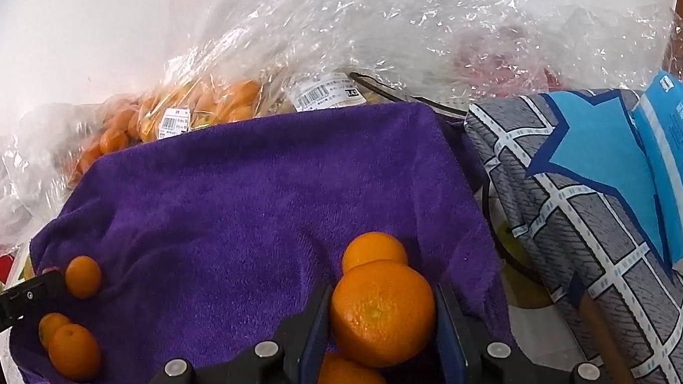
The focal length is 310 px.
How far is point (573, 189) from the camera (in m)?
0.127
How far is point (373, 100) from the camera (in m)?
0.223
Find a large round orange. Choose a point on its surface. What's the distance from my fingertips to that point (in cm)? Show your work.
Where the fingertips would meet: at (385, 298), depth: about 12.9 cm
Large round orange: at (372, 247), depth: about 13.9 cm
Ahead = object depth - fingertip depth = 13.9 - 12.9 = 1.0 cm
Right of the fingertips: about -0.6 cm
Down from the fingertips: about -2.1 cm
Total distance = sqrt(ahead^2 + right^2 + down^2) = sqrt(1.0^2 + (-0.6)^2 + (-2.1)^2) = 2.4 cm
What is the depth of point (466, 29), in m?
0.246
